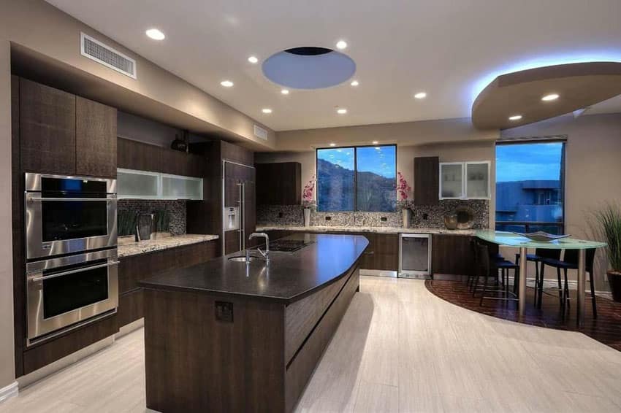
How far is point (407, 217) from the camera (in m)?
6.05
